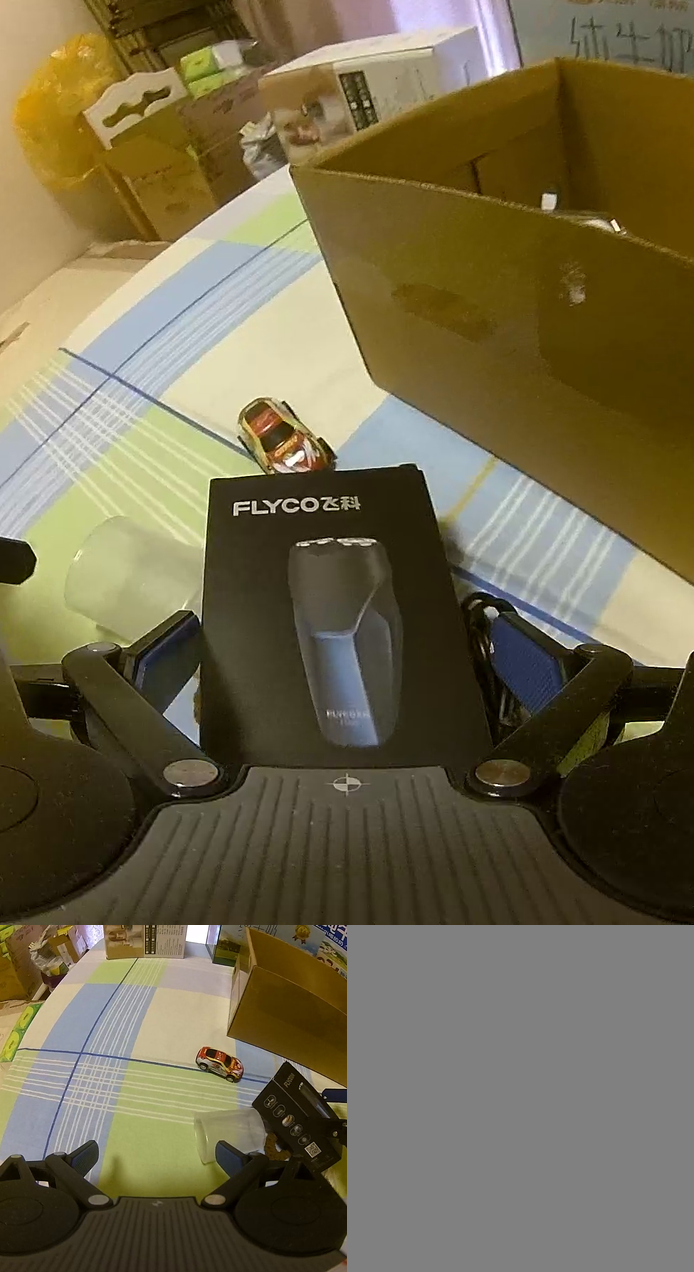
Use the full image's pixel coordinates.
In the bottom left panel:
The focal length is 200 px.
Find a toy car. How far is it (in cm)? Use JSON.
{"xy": [219, 1064], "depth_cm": 23.7}
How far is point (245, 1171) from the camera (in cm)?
7.9
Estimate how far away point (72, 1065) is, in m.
0.25
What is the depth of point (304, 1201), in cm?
4.9
